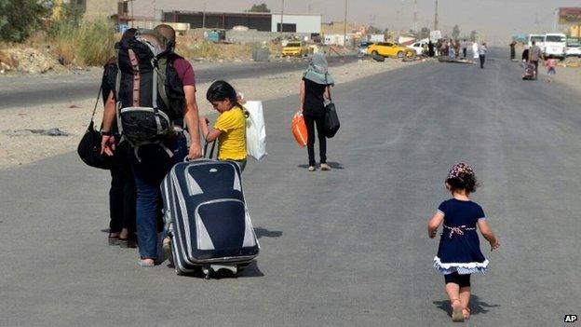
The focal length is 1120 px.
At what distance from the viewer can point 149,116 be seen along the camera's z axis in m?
8.09

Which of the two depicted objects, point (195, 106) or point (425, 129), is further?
point (425, 129)

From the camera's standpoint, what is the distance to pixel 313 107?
601 inches

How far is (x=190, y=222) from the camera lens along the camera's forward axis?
797 cm

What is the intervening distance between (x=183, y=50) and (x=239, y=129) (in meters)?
69.5

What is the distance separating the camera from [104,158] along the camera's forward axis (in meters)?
9.13

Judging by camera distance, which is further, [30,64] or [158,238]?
[30,64]

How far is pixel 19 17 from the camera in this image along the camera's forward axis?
5316 centimetres

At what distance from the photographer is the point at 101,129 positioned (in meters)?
8.98

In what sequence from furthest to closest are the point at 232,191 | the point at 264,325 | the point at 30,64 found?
the point at 30,64 → the point at 232,191 → the point at 264,325

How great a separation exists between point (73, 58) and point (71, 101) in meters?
20.6

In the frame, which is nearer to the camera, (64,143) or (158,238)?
(158,238)

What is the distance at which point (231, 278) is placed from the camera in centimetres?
811

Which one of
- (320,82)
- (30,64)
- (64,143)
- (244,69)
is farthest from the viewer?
(244,69)

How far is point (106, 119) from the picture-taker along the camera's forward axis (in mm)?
8812

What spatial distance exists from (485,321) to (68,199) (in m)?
5.86

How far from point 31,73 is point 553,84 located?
21627 mm

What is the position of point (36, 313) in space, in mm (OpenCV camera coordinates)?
(-1531, 904, 6773)

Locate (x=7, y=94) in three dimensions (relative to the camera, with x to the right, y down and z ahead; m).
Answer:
(-7.82, -1.91, 31.05)

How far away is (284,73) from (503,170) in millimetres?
40236

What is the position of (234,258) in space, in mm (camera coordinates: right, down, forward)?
(-399, 673, 7961)

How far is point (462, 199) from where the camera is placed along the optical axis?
278 inches

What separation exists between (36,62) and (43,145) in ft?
91.8
